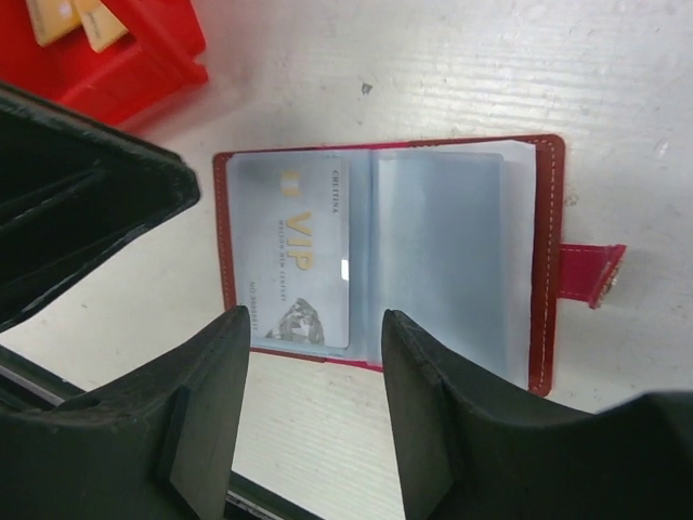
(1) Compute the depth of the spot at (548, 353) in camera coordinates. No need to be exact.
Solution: Around 19 centimeters.
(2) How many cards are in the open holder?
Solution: There is one card in the holder.
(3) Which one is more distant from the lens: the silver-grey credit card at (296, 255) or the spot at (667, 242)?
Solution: The silver-grey credit card at (296, 255).
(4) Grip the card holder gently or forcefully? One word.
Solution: Gently
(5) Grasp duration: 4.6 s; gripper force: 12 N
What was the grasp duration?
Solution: 4.6 s
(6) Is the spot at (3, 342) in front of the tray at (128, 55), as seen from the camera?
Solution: No.
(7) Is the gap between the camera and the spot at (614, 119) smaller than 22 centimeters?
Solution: Yes.
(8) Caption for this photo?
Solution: Open card holder below a gripper
